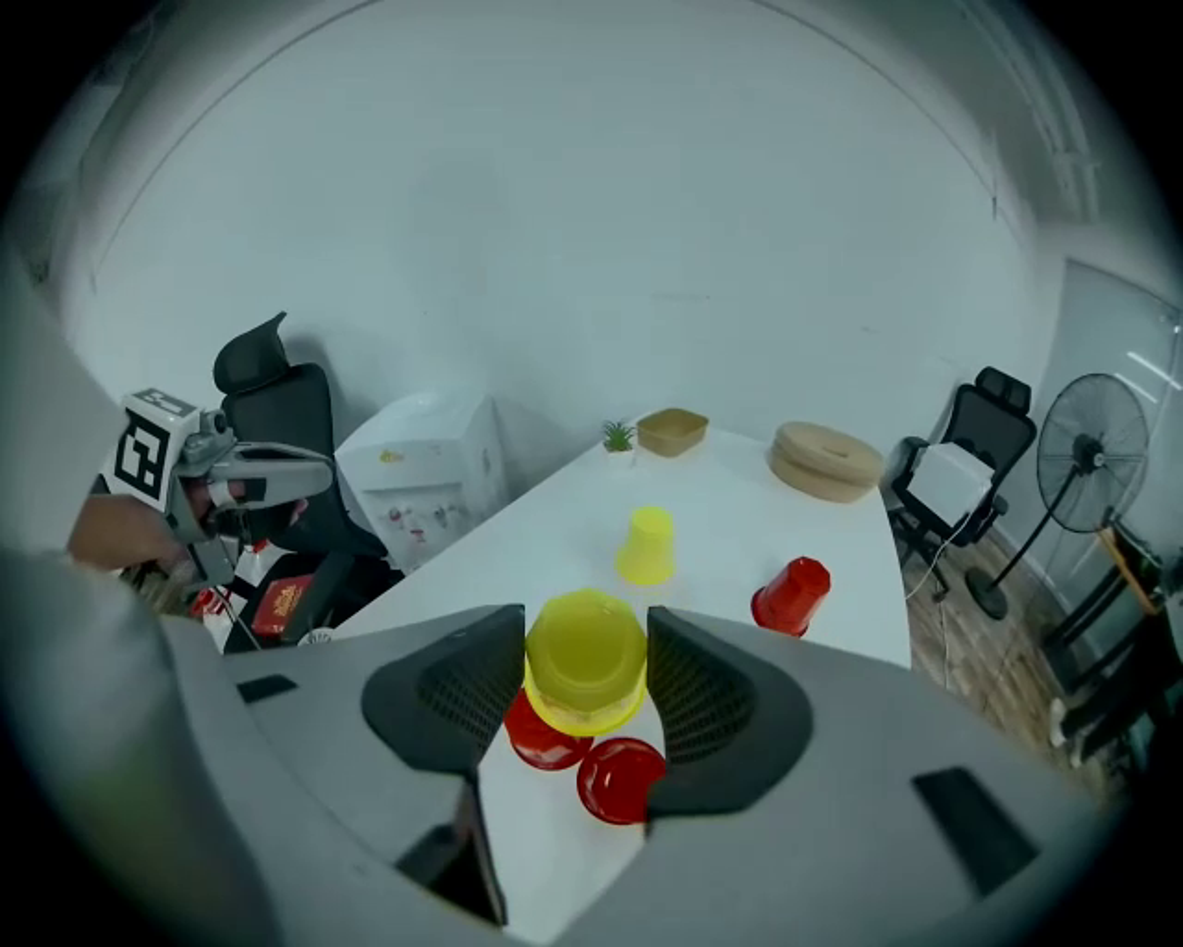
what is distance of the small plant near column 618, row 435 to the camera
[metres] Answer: around 0.509 m
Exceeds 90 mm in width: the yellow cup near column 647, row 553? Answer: no
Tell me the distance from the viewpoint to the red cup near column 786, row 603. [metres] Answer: around 0.234 m
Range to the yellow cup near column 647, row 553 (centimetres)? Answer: around 30.2 cm
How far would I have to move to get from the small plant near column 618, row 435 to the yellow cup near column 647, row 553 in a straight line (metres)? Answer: around 0.260 m
